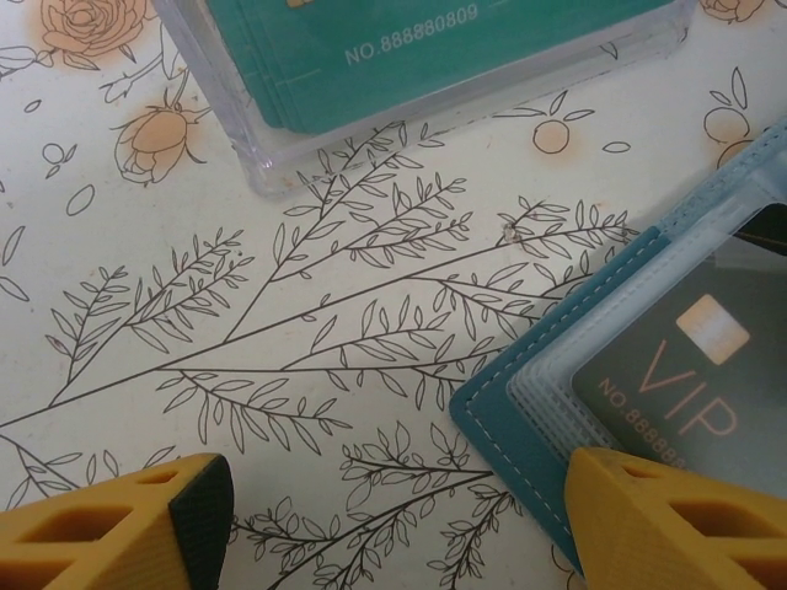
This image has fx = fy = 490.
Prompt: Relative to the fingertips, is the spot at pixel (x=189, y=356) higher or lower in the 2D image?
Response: higher

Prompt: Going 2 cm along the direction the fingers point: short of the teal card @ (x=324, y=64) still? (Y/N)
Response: Y

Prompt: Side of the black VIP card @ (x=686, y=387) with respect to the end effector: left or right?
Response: right

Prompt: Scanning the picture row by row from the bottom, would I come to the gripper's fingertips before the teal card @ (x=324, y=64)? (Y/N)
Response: Y

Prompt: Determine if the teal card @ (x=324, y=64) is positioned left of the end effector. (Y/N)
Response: Y

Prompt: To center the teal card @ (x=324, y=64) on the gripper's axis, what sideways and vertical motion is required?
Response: left by 1.5 cm / up by 7.2 cm

